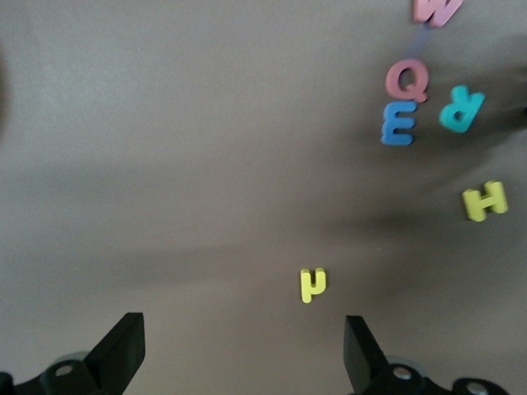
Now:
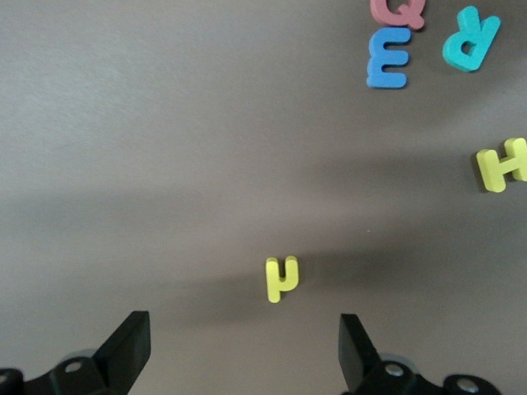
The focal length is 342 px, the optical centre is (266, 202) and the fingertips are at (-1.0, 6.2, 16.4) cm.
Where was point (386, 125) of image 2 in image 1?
[396, 172]
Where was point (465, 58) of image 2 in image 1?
[457, 123]
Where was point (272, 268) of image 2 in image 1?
[306, 277]
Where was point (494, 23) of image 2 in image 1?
[479, 97]
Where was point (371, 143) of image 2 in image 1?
[383, 184]
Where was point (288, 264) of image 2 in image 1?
[318, 274]
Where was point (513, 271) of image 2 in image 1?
[492, 279]
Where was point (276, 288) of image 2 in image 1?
[308, 292]
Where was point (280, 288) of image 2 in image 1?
[311, 292]
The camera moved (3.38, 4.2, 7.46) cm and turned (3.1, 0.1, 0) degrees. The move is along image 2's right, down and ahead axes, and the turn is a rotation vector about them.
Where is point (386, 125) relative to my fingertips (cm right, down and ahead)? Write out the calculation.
Same point in image 1: (396, 172)
Lens distortion: small
Without the rotation = (396, 172) rotated by (-3.1, -0.1, 0) degrees = (395, 191)
Shift in y = 191 - 125 = 66 px
Pixels from centre = 191 - 202 = -11 px
Depth = (focal length × move down - pixels from centre × move ahead) / shift = (342 × 4.2 - (-11) × 7.46) / 66 = (1436.4 - (-82.06)) / 66 = 1518.46 / 66 = 23.0 cm
Right of the camera = (x - centre x) × depth / focal length = (386 - 266) × 23.0 / 342 = 8.1 cm
Down from the camera = (y - centre y) × depth / focal length = (125 - 202) × 23.0 / 342 = -5.2 cm
From the fingertips = (right, down, depth) - fingertips = (8.1, -5.2, 23.0) - (-1.0, 6.2, 16.4) = (9.1, -11.4, 6.6) cm
Between the fingers? no
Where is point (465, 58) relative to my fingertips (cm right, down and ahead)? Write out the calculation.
Same point in image 1: (457, 123)
Lens distortion: small
Without the rotation = (457, 123) rotated by (-3.1, -0.1, 0) degrees = (454, 142)
Shift in y = 142 - 58 = 84 px
Pixels from centre = 142 - 202 = -60 px
Depth = (focal length × move down - pixels from centre × move ahead) / shift = (342 × 4.2 - (-60) × 7.46) / 84 = (1436.4 - (-447.6)) / 84 = 1884 / 84 = 22.4 cm
Right of the camera ≈ 13.2 cm
Down from the camera ≈ -9.7 cm
From the fingertips = (right, down, depth) - fingertips = (13.2, -9.7, 22.4) - (-1.0, 6.2, 16.4) = (14.2, -15.9, 6.0) cm
Between the fingers? no
